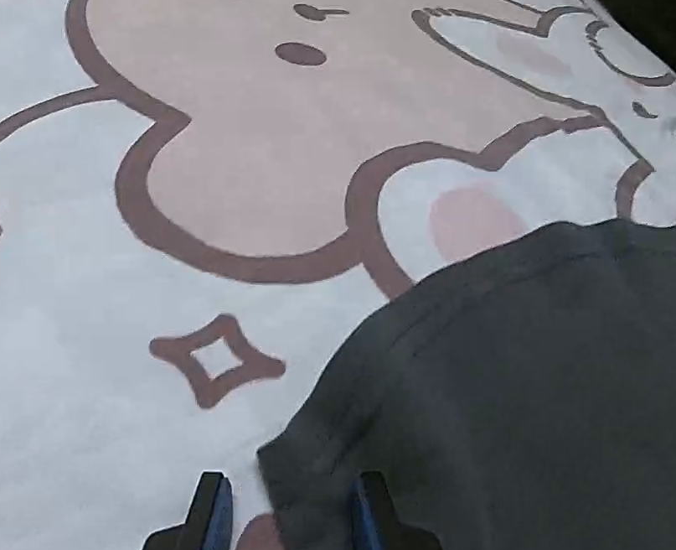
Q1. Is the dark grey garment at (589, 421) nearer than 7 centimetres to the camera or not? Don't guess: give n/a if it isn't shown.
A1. Nope.

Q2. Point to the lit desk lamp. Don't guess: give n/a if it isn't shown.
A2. n/a

